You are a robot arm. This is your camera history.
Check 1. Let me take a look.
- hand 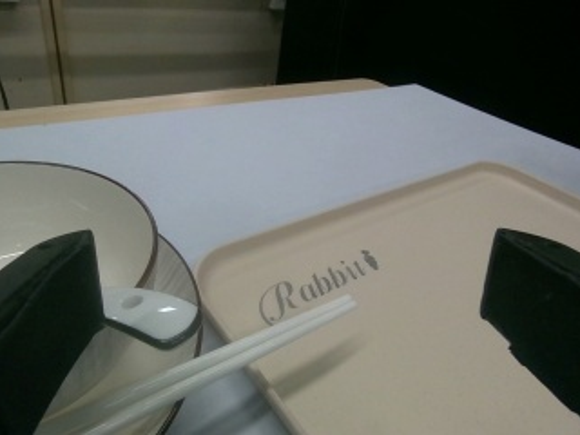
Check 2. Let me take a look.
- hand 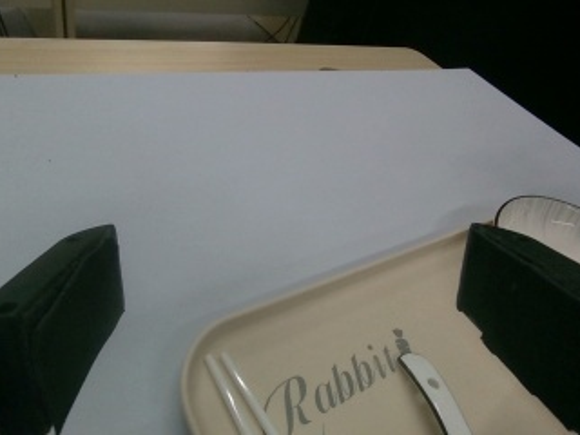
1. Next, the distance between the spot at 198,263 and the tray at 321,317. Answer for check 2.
It comes to 7.4 cm.
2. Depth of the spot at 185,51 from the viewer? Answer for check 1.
It's 161.1 cm away.
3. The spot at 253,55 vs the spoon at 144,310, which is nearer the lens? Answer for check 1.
The spoon at 144,310 is nearer.
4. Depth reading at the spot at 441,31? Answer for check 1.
110.4 cm or so.
